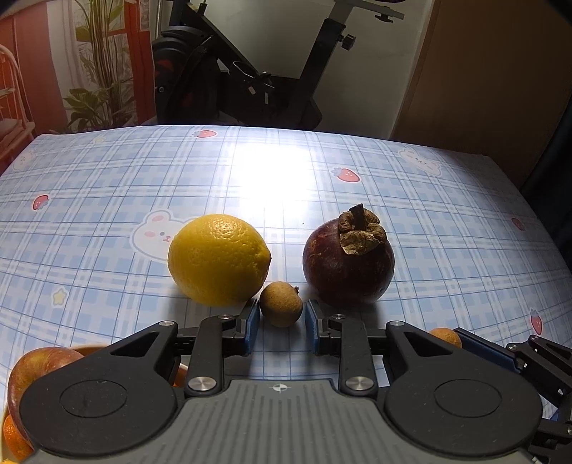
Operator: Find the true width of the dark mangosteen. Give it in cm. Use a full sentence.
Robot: The real-world width of the dark mangosteen is close to 5.3 centimeters.
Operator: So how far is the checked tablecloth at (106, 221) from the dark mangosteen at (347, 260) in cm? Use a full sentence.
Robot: From the checked tablecloth to the dark mangosteen it is 20.2 centimeters.
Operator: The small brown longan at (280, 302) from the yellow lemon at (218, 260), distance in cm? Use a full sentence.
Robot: Taking depth into account, the small brown longan and the yellow lemon are 3.9 centimeters apart.
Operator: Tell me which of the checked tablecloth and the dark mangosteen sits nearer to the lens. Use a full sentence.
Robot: Of the checked tablecloth and the dark mangosteen, the camera is closer to the dark mangosteen.
